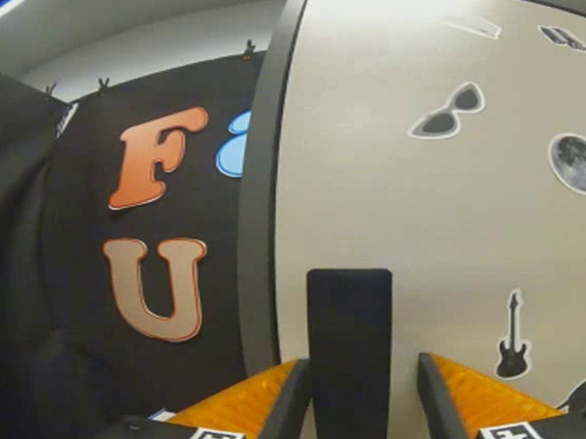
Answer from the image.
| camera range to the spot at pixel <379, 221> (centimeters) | 14 |
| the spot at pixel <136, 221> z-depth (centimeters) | 80 |
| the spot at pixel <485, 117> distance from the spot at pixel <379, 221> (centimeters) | 9 |
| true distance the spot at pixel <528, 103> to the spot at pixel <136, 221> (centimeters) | 84 |
